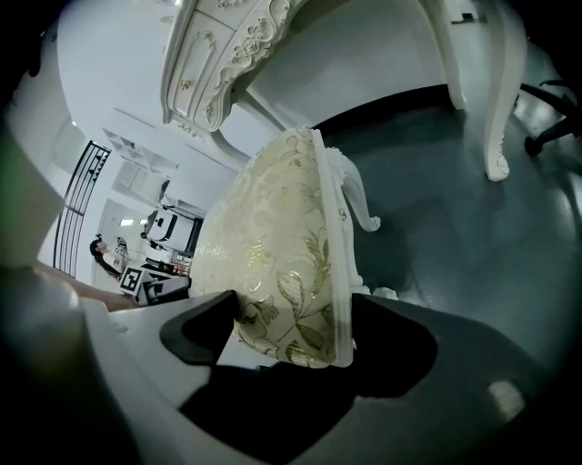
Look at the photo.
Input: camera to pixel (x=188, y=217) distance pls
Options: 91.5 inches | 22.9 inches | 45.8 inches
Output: 91.5 inches
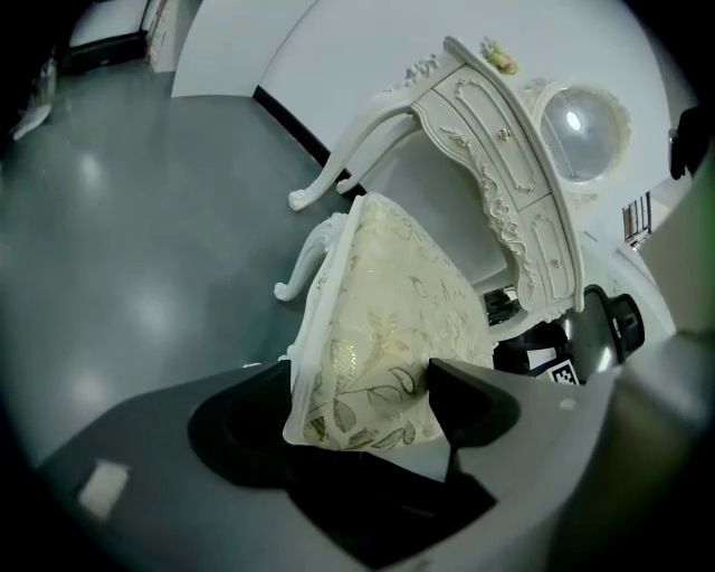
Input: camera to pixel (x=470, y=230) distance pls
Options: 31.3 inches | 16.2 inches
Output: 31.3 inches
